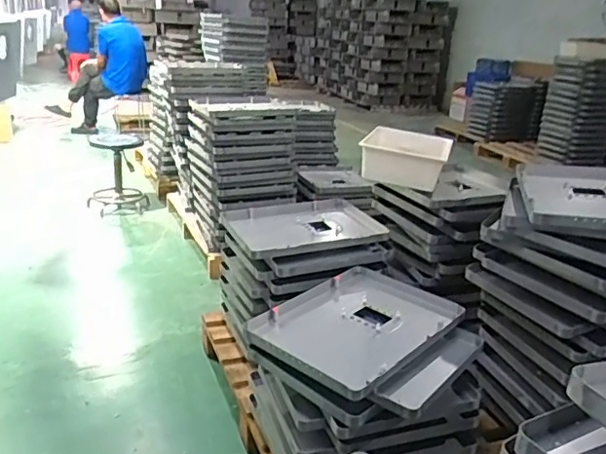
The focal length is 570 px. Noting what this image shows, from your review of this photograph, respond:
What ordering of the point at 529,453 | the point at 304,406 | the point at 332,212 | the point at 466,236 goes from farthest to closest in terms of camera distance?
1. the point at 332,212
2. the point at 466,236
3. the point at 304,406
4. the point at 529,453

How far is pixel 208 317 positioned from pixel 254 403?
60.1cm

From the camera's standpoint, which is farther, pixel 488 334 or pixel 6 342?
pixel 6 342

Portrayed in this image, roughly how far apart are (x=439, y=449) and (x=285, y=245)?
0.72 meters

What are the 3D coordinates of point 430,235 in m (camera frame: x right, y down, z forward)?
(0.418, 0.027, 1.859)

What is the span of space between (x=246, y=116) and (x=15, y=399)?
4.945ft

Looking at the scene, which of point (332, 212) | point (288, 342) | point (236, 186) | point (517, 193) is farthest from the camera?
point (236, 186)

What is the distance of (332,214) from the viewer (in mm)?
1993

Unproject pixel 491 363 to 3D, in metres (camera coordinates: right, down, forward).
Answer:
(0.525, 0.381, 1.574)

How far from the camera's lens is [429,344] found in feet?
4.42

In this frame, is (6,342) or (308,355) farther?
(6,342)

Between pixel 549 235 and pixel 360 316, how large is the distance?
0.51 meters

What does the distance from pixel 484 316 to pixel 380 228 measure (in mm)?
437

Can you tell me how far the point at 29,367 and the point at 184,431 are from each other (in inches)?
24.88

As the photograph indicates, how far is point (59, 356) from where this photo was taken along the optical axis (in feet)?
6.73

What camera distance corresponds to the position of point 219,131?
2.55 meters

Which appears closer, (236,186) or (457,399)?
(457,399)

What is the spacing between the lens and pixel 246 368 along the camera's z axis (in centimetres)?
172.3

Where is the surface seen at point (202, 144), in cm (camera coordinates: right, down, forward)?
(-47.4, -38.7, 266.0)

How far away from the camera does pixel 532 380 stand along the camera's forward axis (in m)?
1.44

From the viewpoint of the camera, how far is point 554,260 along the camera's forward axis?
1405mm

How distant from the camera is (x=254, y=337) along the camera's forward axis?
1.31 m

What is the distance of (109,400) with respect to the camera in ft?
5.94
